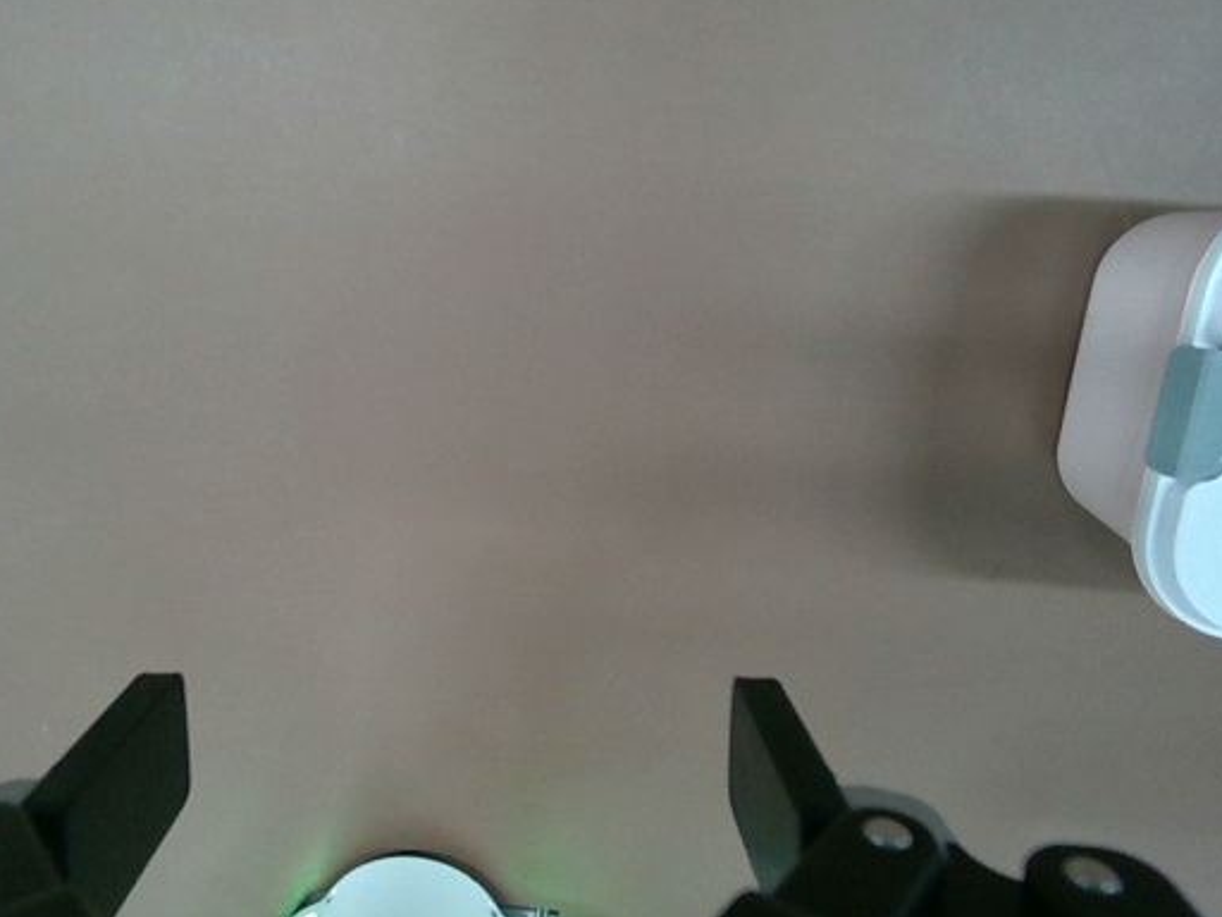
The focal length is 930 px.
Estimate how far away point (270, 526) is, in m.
0.65
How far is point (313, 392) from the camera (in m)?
0.62
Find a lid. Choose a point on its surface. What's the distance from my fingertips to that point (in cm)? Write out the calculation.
Where the fingertips would meet: pixel (457, 728), depth: about 16.4 cm
Lid: pixel (1206, 509), depth: about 45.7 cm
Ahead = object depth - fingertip depth = 45.7 - 16.4 = 29.3 cm
Right of the fingertips: about 35.5 cm
Down from the fingertips: about 0.3 cm
Total distance = sqrt(ahead^2 + right^2 + down^2) = sqrt(29.3^2 + 35.5^2 + 0.3^2) = 46.0 cm
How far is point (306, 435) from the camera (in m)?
0.63
